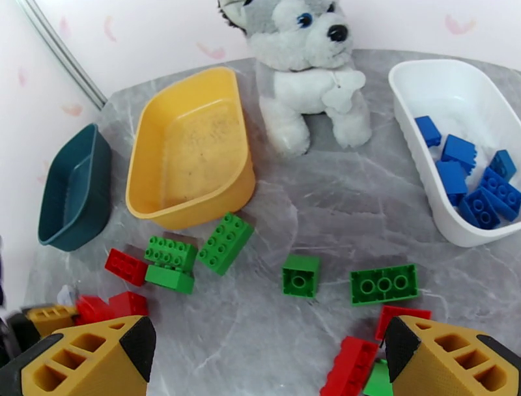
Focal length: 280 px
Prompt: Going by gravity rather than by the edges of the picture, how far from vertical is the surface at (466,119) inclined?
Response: 88°

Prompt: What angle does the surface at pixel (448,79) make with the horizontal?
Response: 80°

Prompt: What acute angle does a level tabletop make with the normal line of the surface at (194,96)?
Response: 10°

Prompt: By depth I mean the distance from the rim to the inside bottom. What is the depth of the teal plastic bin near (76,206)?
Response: 6.4 cm

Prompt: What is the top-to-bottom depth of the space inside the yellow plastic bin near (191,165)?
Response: 6.1 cm

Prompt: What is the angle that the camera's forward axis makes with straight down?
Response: 34°

